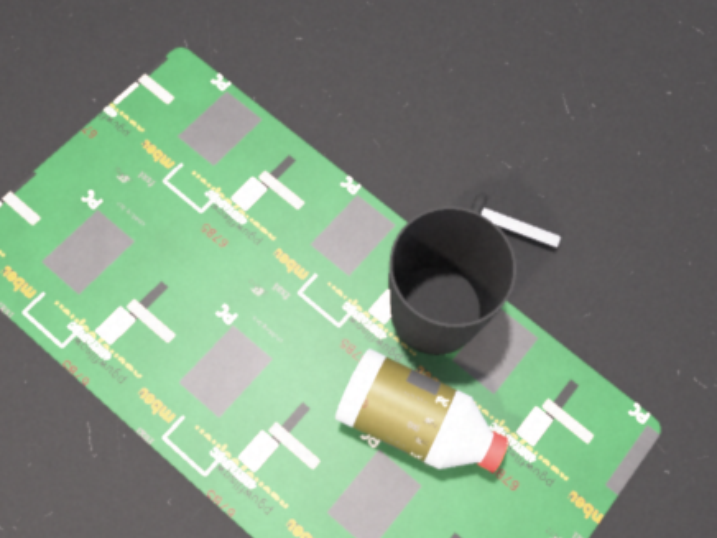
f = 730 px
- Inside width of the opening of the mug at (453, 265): 9.1 centimetres
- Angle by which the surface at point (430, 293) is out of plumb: 90 degrees
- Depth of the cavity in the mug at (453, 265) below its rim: 11.5 centimetres
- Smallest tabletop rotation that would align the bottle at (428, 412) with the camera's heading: 65 degrees
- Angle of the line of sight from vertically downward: 20 degrees
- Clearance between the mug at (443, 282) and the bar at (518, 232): 2.9 centimetres
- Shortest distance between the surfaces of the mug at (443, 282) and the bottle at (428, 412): 2.2 centimetres
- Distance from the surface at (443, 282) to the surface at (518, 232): 8.5 centimetres
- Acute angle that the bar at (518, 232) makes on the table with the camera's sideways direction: 22 degrees
